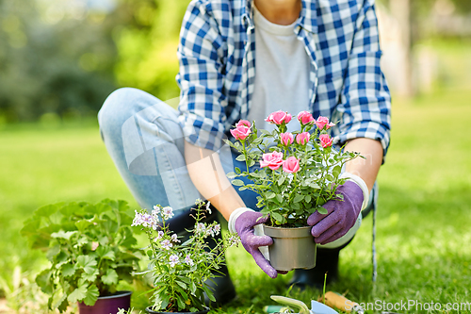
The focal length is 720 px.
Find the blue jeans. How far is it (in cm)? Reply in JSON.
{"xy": [162, 154], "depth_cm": 167.8}
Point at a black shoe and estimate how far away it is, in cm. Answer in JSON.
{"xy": [318, 271], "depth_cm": 187.2}
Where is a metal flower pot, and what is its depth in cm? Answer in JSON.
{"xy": [154, 312], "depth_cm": 143.9}
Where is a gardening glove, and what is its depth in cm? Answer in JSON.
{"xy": [340, 211], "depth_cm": 143.1}
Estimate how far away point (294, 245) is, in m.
1.405
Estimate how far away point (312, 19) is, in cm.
174.7
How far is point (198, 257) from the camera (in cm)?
146.6
